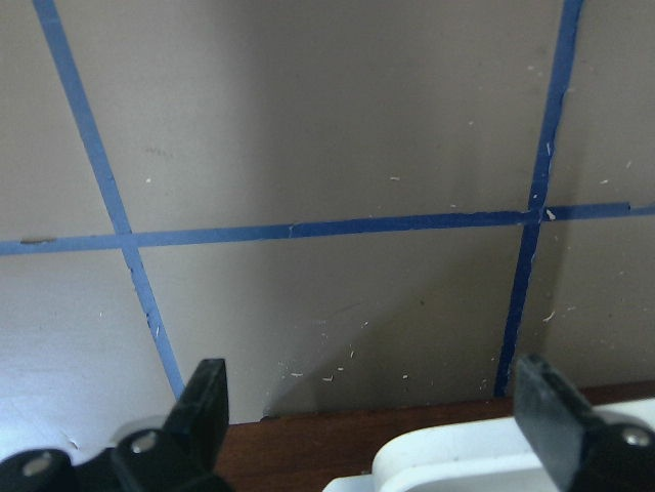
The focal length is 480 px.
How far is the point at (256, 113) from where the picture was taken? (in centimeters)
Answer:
That's 24.3 cm.
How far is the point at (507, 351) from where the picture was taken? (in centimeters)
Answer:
That's 33.5 cm.
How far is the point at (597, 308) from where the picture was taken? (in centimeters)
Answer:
That's 31.5 cm.
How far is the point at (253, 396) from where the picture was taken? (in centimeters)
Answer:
That's 35.8 cm.
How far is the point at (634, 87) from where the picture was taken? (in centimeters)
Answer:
That's 23.8 cm.
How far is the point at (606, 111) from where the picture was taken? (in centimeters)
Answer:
That's 24.4 cm.
